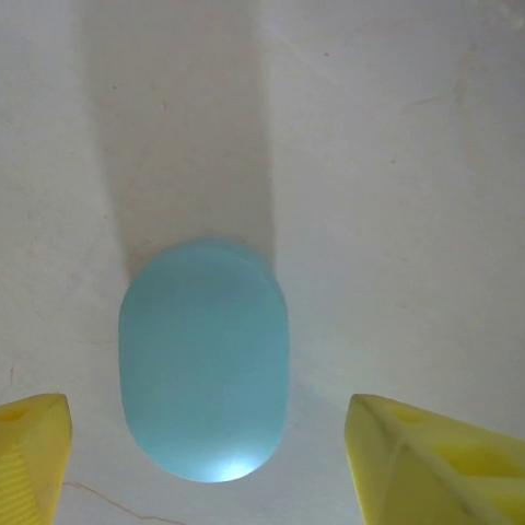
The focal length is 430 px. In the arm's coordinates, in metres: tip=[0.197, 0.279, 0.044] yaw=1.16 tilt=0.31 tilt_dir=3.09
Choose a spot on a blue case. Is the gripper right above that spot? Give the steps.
Blue case: at (202, 361)
Spot straight below the gripper: (210, 407)
Error right in the image ≈ -0.002 m
Error up in the image ≈ 0.011 m
Image right, in the arm's axes = (cos(yaw), sin(yaw)) = (cos(1.16), sin(1.16)) = (0.399, 0.917)
Image up, in the arm's axes = (-sin(yaw), cos(yaw)) = (-0.917, 0.399)
Move = error right × image right + error up × image up = -0.002 × (0.399, 0.917) + 0.011 × (-0.917, 0.399) = (-0.011, 0.003) m
New position = tip + move = (0.197, 0.279) + (-0.011, 0.003) = (0.186, 0.282) m
Distance to move = √((-0.011)² + 0.003²) = 0.011 m
Lined up (within 0.02 m)? 0.011 < 0.02, so yes
